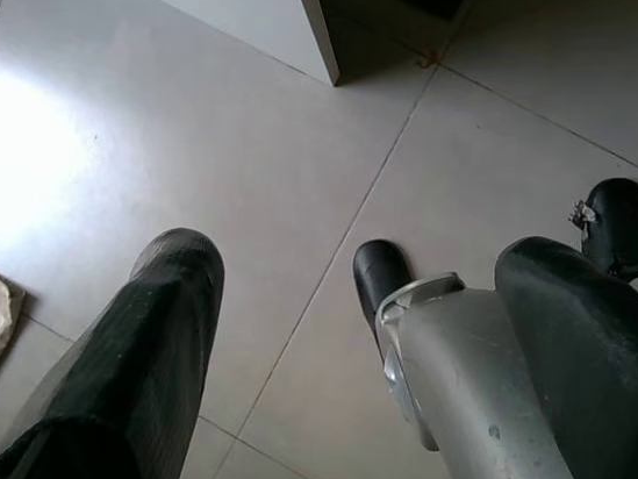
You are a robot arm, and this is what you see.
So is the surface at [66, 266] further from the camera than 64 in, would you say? No
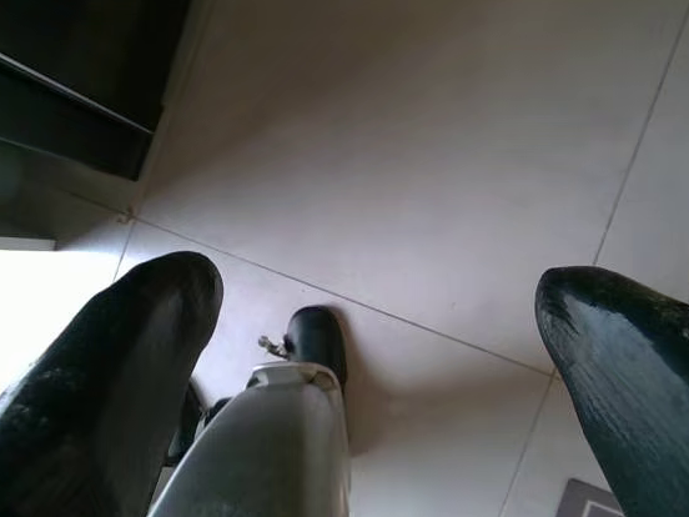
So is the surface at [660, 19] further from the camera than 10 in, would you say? Yes
